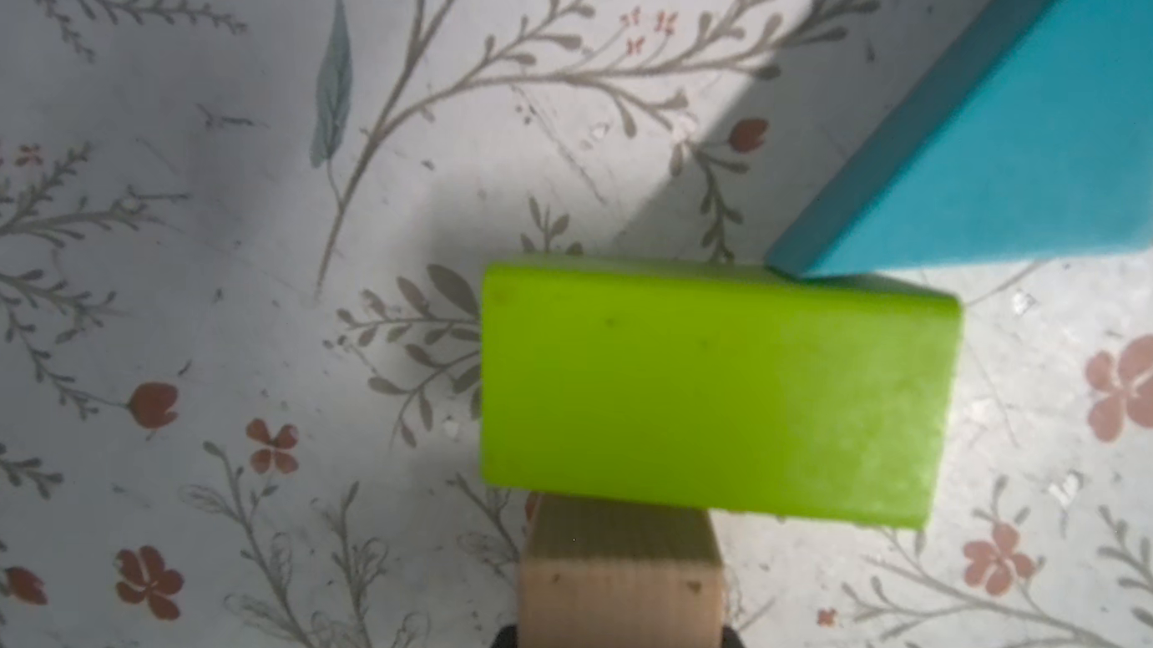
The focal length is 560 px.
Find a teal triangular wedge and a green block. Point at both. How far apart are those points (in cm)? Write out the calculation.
Teal triangular wedge: pixel (1011, 164), depth ≈ 6.5 cm
Green block: pixel (677, 384), depth ≈ 7.0 cm
Offset in the image plane ≈ 4.5 cm
Depth offset = 7.0 - 6.5 = 0.5 cm
Distance = √(offset in the image plane² + depth offset²) = √(4.5² + 0.5²) = 4.5 cm
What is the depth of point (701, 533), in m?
0.081
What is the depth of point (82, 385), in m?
0.112
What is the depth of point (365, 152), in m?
0.098
